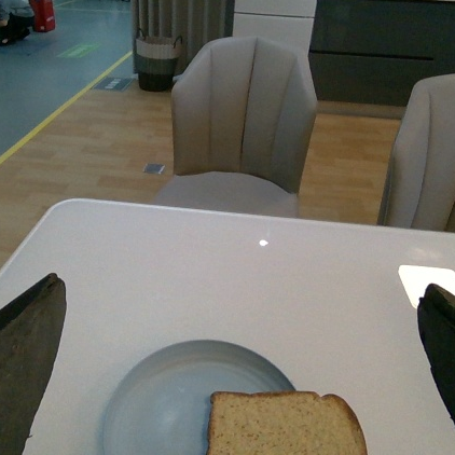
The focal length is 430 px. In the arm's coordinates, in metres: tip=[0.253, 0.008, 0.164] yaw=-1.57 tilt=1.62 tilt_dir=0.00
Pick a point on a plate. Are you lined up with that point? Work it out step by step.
Plate: at (169, 397)
Going straight down, the gripper lands: below the picture
Gap right in the picture ≈ -0.030 m
Gap up in the picture ≈ 0.232 m
Picture right, in the arm's axes = (cos(yaw), sin(yaw)) = (cos(-1.57), sin(-1.57)) = (0.001, -1.000)
Picture up, in the arm's axes = (-sin(yaw), cos(yaw)) = (1.000, 0.001)
Move = gap right · picture right + gap up · picture up = -0.030 · (0.001, -1.000) + 0.232 · (1.000, 0.001) = (0.232, 0.030) m
Target = tip + move = (0.253, 0.008) + (0.232, 0.030) = (0.485, 0.038) m
Length of the move = √(0.232² + 0.030²) = 0.234 m
Lined up (within 0.02 m)? 0.234 ≥ 0.02, so no
